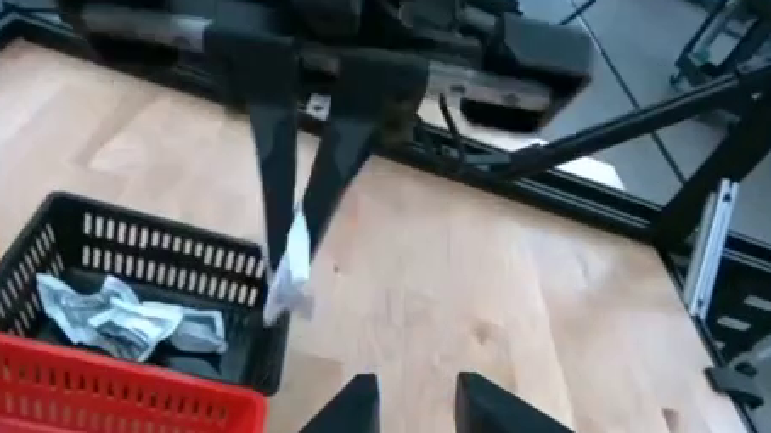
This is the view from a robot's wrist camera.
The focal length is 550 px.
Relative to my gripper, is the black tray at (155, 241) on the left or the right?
It's left for the black tray at (155, 241).
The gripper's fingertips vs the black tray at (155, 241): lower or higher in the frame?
In the frame, the gripper's fingertips appear lower than the black tray at (155, 241).
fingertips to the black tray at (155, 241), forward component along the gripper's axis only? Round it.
About 10 in, forward only.
